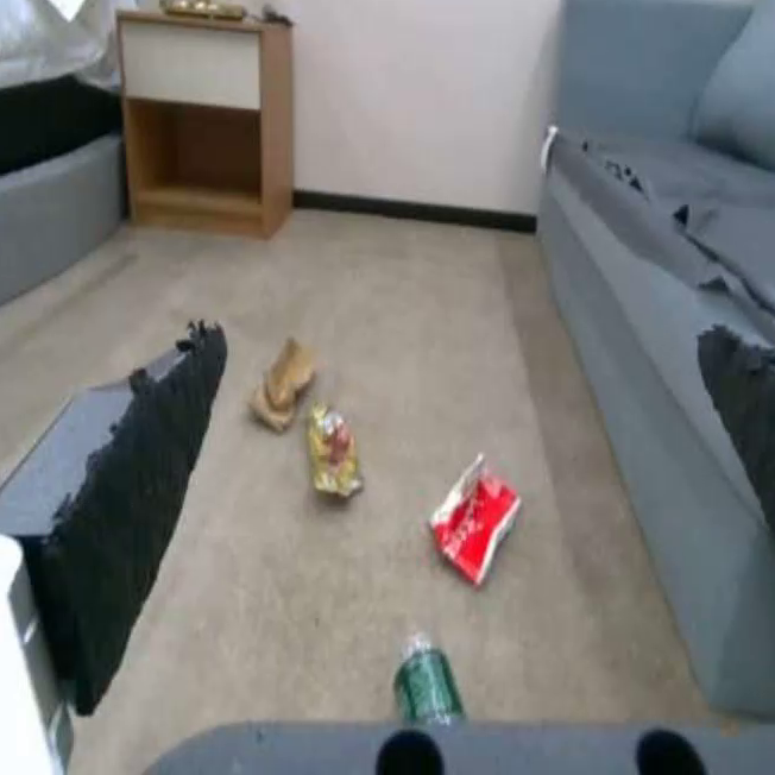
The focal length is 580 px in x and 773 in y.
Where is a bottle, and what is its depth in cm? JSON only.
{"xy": [426, 685], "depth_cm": 52.1}
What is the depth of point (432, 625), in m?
0.665
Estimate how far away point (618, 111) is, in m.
1.682
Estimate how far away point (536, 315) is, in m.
1.410
